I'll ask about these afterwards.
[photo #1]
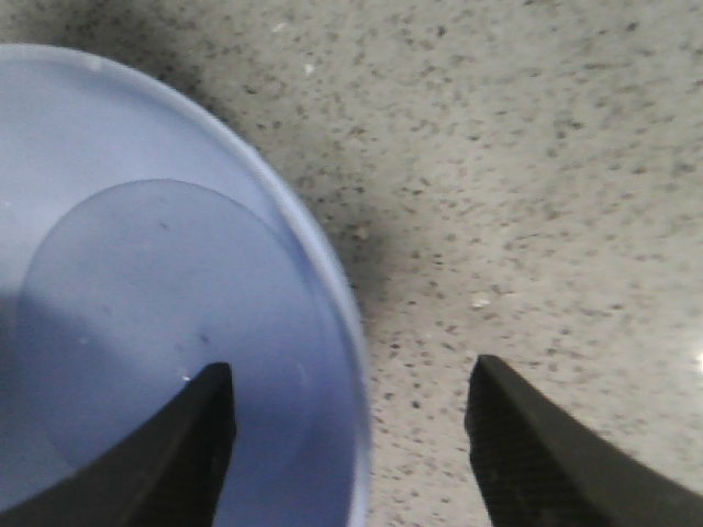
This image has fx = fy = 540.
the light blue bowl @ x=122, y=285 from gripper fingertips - 10.3 centimetres.
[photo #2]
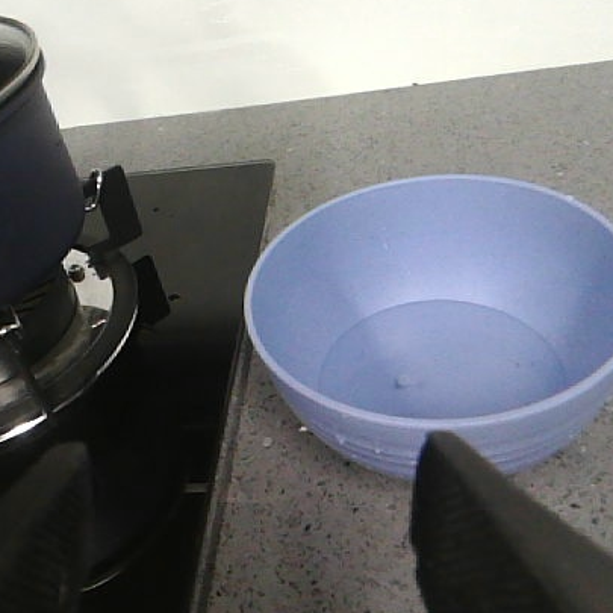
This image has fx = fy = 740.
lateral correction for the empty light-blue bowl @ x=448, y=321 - Right.
